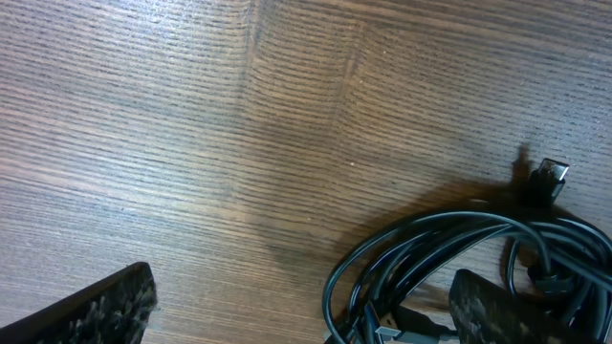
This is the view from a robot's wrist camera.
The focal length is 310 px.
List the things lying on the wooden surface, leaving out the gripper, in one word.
Cable
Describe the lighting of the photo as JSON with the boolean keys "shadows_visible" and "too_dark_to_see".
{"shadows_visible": true, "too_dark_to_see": false}
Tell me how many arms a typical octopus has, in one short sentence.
A typical octopus has eight arms.
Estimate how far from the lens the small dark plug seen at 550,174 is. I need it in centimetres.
12.0
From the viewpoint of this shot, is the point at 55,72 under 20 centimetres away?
Yes
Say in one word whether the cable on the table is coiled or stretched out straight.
Coiled
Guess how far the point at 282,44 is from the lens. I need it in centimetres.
11.1
